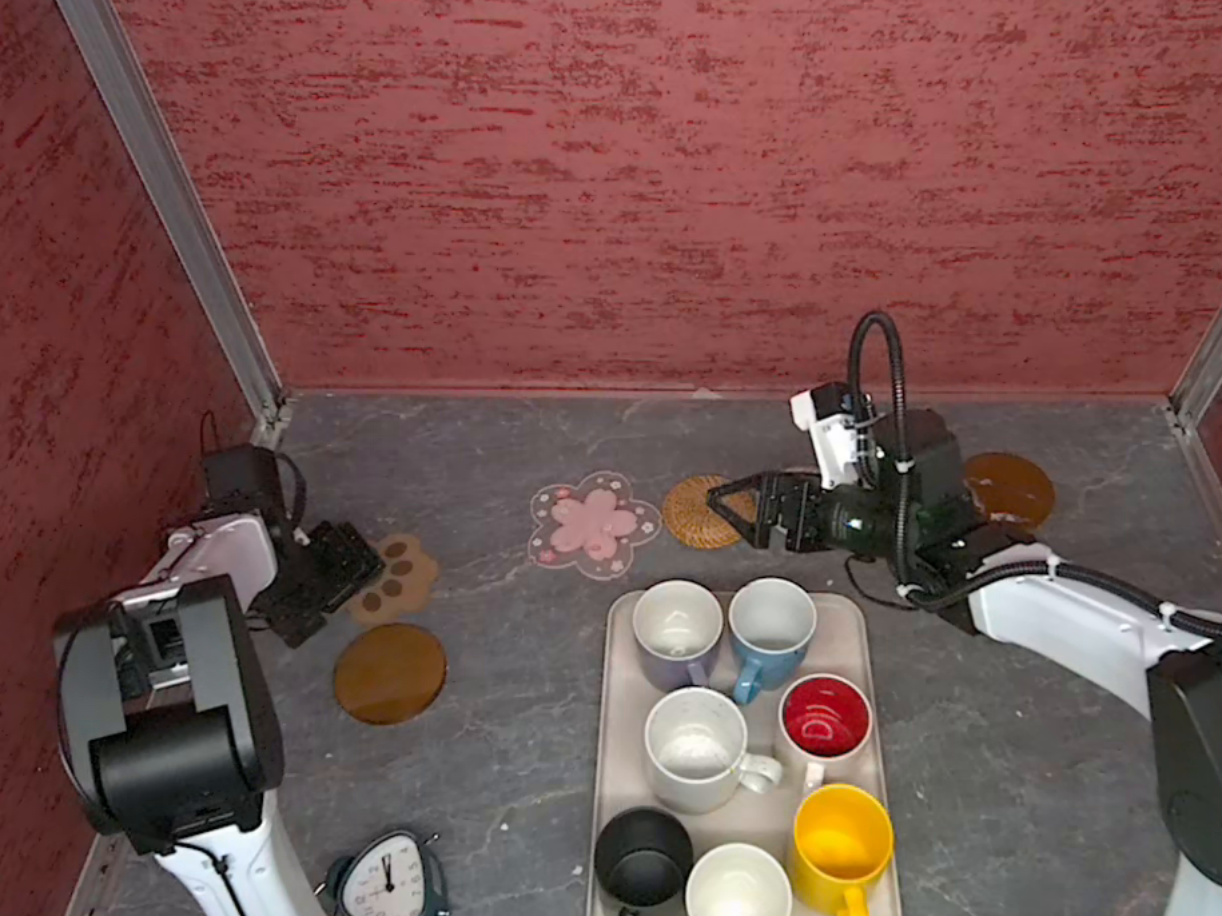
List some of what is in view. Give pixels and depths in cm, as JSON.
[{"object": "white mug purple outside", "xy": [677, 624], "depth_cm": 98.9}, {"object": "pink flower coaster", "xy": [593, 525], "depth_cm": 111.3}, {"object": "blue mug", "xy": [773, 621], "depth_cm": 95.7}, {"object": "brown glossy round coaster", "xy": [1008, 488], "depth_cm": 113.6}, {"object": "beige serving tray", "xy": [739, 821], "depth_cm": 88.8}, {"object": "yellow mug", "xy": [842, 835], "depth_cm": 86.4}]
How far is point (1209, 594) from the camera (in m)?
1.063
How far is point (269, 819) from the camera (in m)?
0.574
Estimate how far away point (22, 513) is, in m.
0.824
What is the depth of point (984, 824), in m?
0.898
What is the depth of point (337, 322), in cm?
119.4
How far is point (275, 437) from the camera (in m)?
1.238
